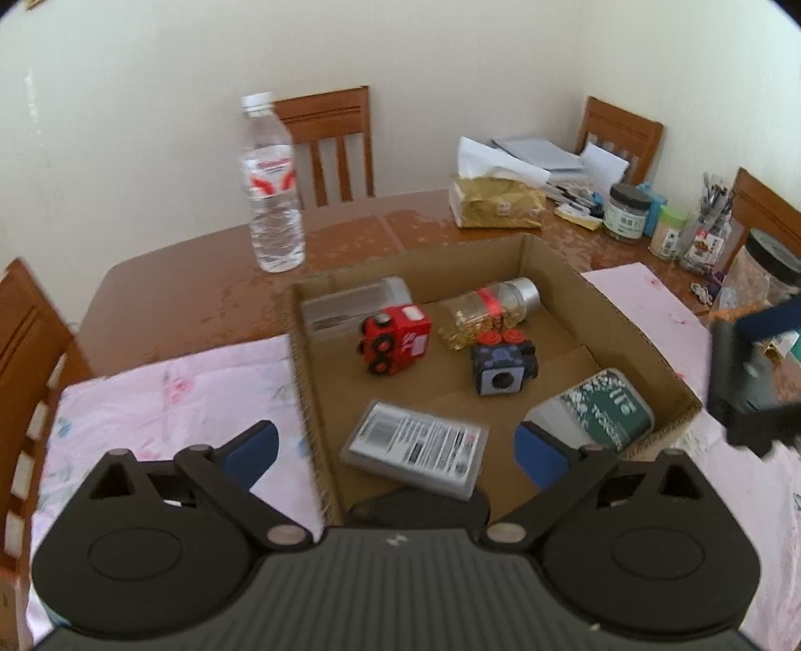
Give me the width of the red toy truck, please. Use cm. Answer: 5.9
From where this photo was taken, how far away is the cardboard box seen at (579, 333) in cm? Answer: 32.0
Estimate how far the red toy truck seen at (396, 335) lies from the cardboard box seen at (579, 333) in the physical scene. Use cm. Answer: 17.7
